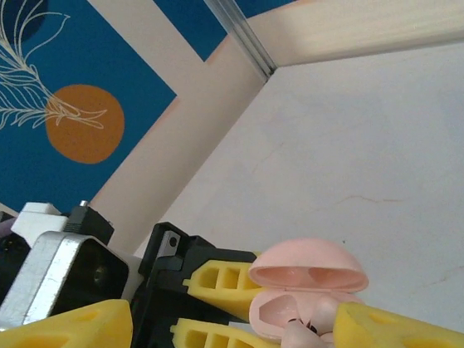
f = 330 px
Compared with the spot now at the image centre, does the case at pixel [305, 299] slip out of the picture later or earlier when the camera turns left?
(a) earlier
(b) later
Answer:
a
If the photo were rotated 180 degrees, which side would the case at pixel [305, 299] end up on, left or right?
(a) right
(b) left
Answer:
b
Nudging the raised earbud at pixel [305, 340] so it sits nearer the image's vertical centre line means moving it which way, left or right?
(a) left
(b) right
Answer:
a
